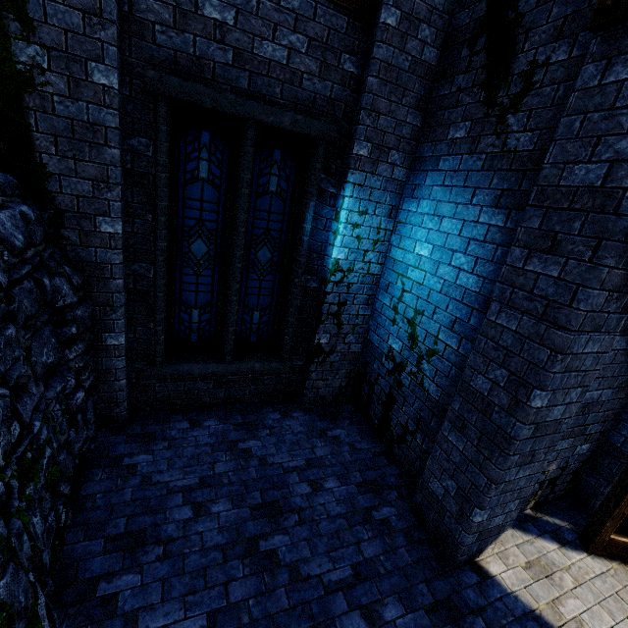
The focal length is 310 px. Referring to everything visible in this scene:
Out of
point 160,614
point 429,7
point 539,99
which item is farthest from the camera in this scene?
point 429,7

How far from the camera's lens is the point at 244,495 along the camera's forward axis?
4012mm

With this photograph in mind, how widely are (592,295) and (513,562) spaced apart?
136 inches

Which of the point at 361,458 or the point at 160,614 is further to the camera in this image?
the point at 361,458

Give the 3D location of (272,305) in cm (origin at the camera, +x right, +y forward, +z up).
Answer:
(-74, 554, 15)

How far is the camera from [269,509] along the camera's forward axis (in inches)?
153

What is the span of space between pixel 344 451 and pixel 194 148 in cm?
497

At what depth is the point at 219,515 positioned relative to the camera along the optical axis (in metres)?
3.71

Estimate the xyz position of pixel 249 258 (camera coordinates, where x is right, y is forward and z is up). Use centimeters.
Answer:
(-104, 507, 90)

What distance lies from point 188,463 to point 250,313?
2.44 metres

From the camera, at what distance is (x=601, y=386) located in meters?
3.88

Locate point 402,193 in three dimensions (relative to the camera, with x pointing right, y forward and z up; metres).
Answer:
(1.40, 4.94, 1.89)

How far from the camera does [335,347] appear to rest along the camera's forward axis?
5594mm

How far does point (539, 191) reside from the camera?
9.41 feet

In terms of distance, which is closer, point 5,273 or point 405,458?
point 5,273

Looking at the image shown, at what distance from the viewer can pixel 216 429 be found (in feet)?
16.3

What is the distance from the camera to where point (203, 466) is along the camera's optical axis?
429cm

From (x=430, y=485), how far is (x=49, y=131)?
581 centimetres

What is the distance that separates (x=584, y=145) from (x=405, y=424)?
3.90 m

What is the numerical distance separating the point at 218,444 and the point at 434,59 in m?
6.24

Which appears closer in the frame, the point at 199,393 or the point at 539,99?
the point at 539,99

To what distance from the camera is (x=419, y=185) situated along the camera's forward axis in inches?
186

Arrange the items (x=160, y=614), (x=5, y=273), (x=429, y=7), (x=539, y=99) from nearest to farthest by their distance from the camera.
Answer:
(x=5, y=273)
(x=160, y=614)
(x=539, y=99)
(x=429, y=7)
